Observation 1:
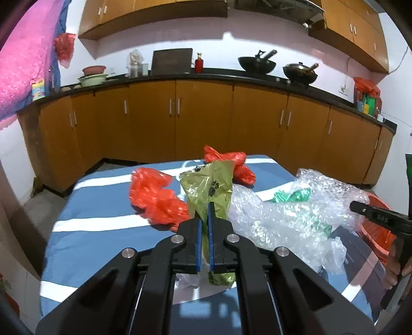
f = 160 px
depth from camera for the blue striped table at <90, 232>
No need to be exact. I'd estimate 20 centimetres.
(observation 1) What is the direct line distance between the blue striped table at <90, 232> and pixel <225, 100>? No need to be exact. It comes to 100 centimetres.
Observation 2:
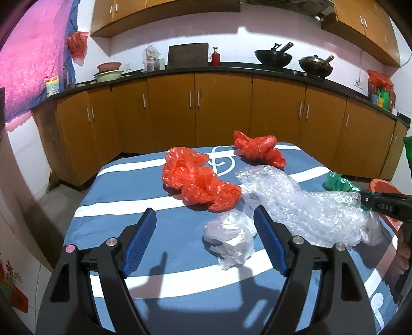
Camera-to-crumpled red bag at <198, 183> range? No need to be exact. Its depth is about 22 centimetres.
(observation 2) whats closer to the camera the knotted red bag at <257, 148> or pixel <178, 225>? Pixel <178, 225> is closer.
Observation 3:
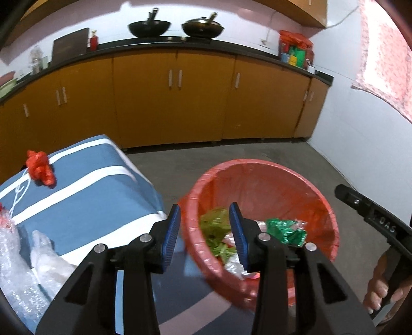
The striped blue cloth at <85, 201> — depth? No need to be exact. The striped blue cloth at <85, 201> sits about 20 centimetres away.
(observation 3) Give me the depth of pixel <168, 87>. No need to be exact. It's roughly 87 centimetres from the lens.
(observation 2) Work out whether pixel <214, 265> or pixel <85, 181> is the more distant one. It would be pixel <85, 181>.
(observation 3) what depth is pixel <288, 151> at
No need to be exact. It's 140 centimetres away.
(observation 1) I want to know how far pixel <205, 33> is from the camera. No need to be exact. Roughly 116 centimetres from the viewpoint.
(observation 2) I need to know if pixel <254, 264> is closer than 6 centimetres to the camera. No.
